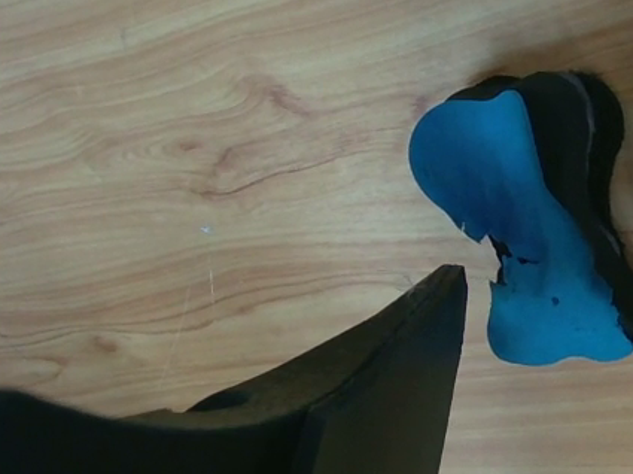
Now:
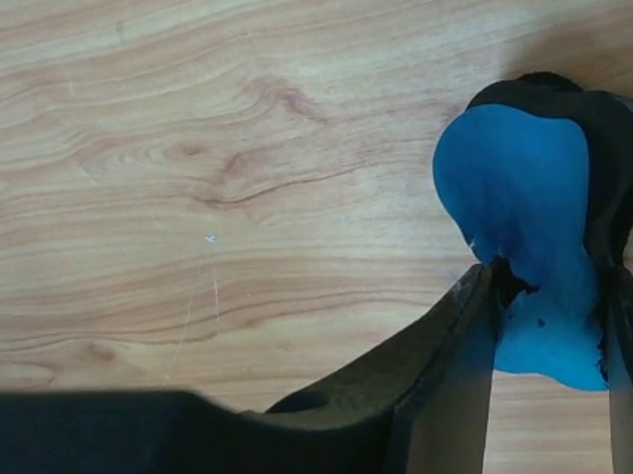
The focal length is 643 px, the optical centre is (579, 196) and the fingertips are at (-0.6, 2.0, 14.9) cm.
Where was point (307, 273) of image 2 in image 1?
[294, 259]
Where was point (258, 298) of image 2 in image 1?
[250, 285]
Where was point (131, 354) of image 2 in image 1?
[133, 344]
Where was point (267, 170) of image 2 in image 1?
[256, 162]
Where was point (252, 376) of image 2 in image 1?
[245, 362]
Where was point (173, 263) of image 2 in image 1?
[171, 253]
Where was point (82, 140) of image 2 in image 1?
[89, 140]
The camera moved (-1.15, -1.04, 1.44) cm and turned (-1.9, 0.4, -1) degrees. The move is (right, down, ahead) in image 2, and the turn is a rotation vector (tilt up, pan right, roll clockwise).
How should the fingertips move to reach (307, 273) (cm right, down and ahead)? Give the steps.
Same point in image 1: (294, 259)
Lens distortion: small
With the camera's turn undone = (294, 259) rotated by (1.9, -0.4, 1) degrees = (288, 233)
Parallax in y = 233 - 273 = -40 px
Pixels from centre = 233 - 196 = 37 px
Depth = (focal length · move down - pixels from centre · move ahead) / parallax = (643 · (-1.04) - 37 · 1.44) / (-40) = (-668.72 - 53.28) / (-40) = -722 / (-40) = 18.1 cm
Right of the camera = (x - centre x) · depth / focal length = (307 - 579) · 18.1 / 643 = -7.7 cm
Down from the camera = (y - centre y) · depth / focal length = (273 - 196) · 18.1 / 643 = 2.2 cm
From the fingertips = (right, down, depth) - fingertips = (-7.7, 2.2, 18.1) - (-0.6, 2.0, 14.9) = (-7.1, 0.2, 3.2) cm
Would the fingertips close on that exact spot? no
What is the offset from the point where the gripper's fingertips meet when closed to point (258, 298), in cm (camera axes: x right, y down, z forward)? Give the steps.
Same point in image 1: (250, 285)
Lens distortion: small
With the camera's turn undone = (250, 285) rotated by (1.9, -0.4, 1) degrees = (244, 258)
Parallax in y = 258 - 298 = -40 px
Pixels from centre = 258 - 196 = 62 px
Depth = (focal length · move down - pixels from centre · move ahead) / parallax = (643 · (-1.04) - 62 · 1.44) / (-40) = (-668.72 - 89.28) / (-40) = -758 / (-40) = 18.9 cm
Right of the camera = (x - centre x) · depth / focal length = (258 - 579) · 18.9 / 643 = -9.4 cm
Down from the camera = (y - centre y) · depth / focal length = (298 - 196) · 18.9 / 643 = 3.0 cm
From the fingertips = (right, down, depth) - fingertips = (-9.4, 3.0, 18.9) - (-0.6, 2.0, 14.9) = (-8.8, 1.0, 4.0) cm
Would the fingertips close on that exact spot? no
